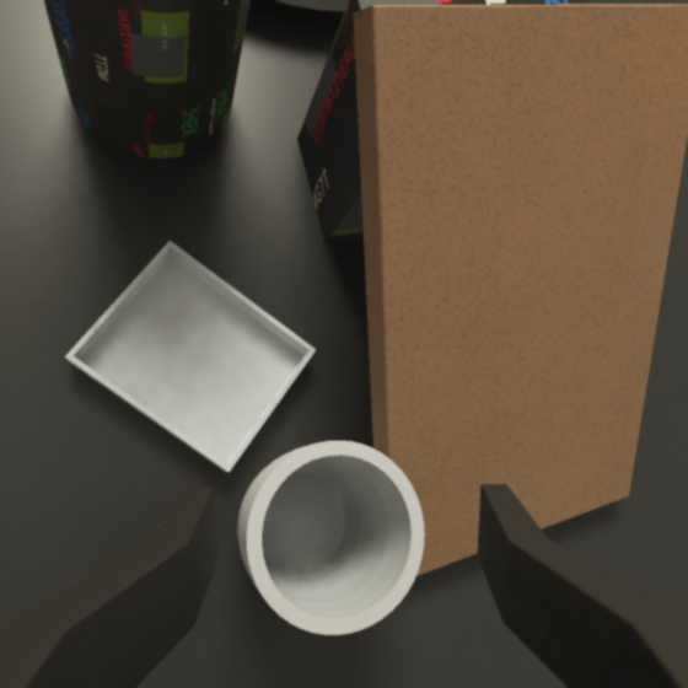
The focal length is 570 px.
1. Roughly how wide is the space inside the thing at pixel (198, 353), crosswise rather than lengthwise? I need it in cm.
5
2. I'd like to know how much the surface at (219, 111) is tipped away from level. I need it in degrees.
90
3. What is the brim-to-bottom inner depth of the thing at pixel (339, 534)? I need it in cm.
5
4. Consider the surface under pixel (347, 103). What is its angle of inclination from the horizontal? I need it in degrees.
90
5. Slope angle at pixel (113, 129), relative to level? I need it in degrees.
90
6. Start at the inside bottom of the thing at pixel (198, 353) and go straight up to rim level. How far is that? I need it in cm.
1
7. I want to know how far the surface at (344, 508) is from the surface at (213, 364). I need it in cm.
8
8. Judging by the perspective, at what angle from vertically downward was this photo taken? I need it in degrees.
21
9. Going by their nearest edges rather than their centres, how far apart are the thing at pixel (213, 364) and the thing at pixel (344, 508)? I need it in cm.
1
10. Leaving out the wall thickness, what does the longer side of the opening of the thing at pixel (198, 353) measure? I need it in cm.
7
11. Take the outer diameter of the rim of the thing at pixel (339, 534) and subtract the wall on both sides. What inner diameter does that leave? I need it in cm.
5
